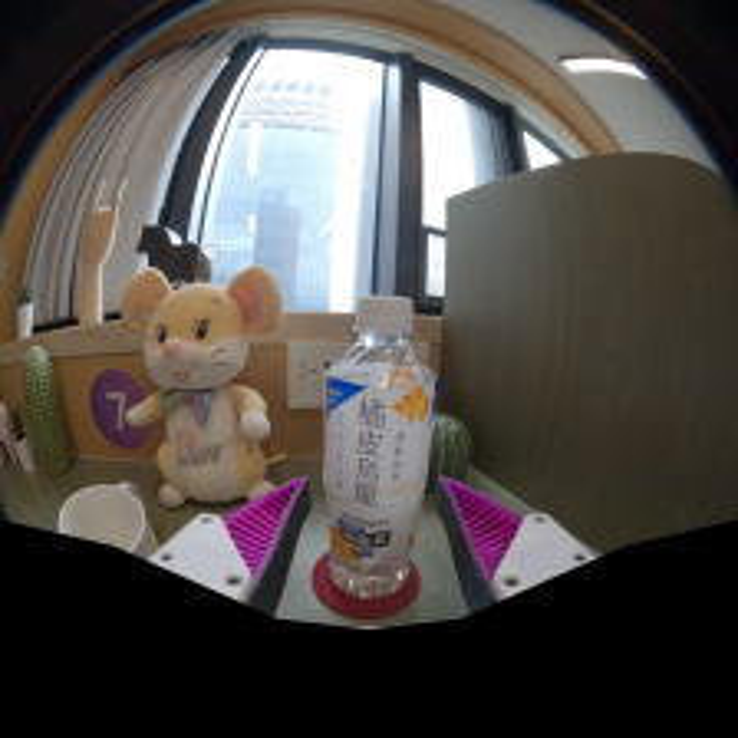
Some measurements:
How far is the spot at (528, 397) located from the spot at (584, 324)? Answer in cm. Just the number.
10.8
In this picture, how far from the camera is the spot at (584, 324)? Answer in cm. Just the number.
21.4
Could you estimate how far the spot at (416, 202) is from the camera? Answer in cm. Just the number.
93.5
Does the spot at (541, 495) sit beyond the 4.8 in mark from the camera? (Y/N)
Y
